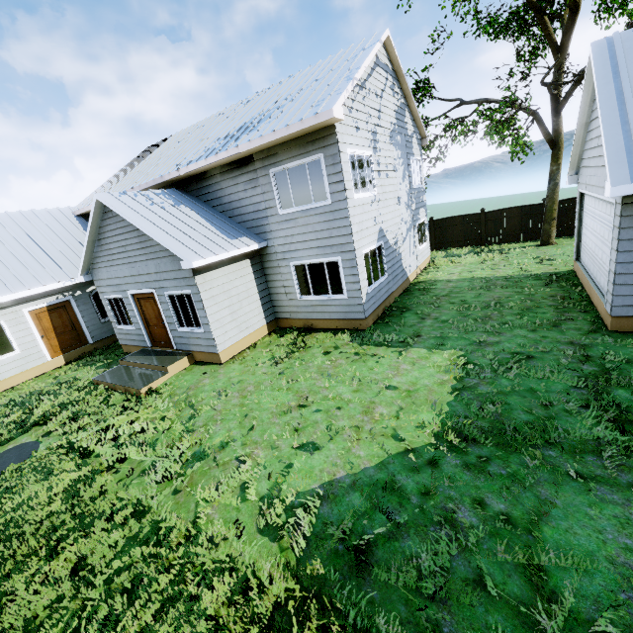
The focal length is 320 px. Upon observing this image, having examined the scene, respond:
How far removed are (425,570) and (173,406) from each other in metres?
6.97

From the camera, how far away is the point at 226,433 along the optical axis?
22.2 feet

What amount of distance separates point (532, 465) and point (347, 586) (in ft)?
9.98

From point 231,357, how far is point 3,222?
12.4 meters

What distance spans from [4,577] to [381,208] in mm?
12575

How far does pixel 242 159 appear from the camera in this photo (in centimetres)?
1049

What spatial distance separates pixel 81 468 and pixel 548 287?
47.5 ft

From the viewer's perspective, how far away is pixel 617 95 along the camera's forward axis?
23.0ft

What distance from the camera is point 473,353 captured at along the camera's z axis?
7855mm

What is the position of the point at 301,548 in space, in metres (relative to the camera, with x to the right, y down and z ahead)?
(-0.21, 3.14, 4.29)

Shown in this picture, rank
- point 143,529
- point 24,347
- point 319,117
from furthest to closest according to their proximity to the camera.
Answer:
1. point 24,347
2. point 319,117
3. point 143,529

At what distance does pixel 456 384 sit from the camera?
6.80 m

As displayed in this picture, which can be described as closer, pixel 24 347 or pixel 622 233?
pixel 622 233

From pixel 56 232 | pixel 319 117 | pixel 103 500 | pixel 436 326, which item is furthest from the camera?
pixel 56 232

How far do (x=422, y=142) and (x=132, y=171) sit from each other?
14791 millimetres

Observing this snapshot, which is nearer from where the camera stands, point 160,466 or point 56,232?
point 160,466

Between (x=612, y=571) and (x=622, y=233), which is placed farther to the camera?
(x=622, y=233)

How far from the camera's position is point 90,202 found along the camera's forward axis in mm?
15023

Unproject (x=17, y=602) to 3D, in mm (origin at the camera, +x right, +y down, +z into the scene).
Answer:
(-4080, 3905, 4316)

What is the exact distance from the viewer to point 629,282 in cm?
699

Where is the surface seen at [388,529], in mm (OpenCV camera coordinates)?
(950, 2823, 4191)

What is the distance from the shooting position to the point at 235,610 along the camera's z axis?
12.0 feet

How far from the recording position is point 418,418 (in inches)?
236
